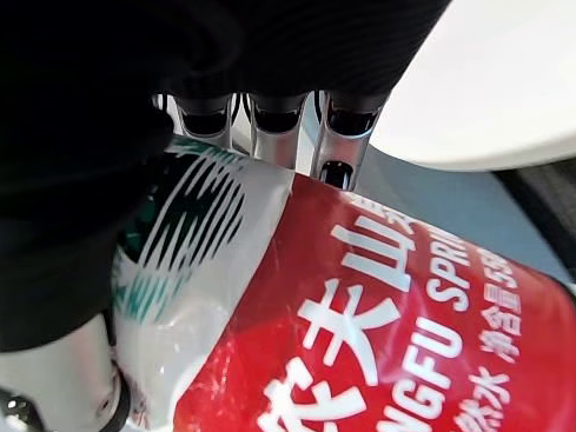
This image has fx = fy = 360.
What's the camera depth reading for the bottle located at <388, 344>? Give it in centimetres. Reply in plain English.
I'd estimate 7.6 cm.
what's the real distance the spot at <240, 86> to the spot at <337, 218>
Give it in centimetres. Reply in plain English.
3.8 cm
